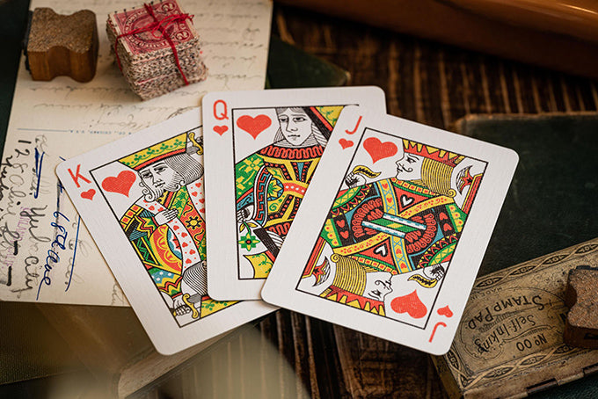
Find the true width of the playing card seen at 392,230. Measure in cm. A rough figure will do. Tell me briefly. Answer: About 7 cm, judging by the image.
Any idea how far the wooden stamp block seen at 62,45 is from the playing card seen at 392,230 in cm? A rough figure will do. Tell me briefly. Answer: Just about 14 cm.
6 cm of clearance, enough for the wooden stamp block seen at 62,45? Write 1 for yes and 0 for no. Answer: 1
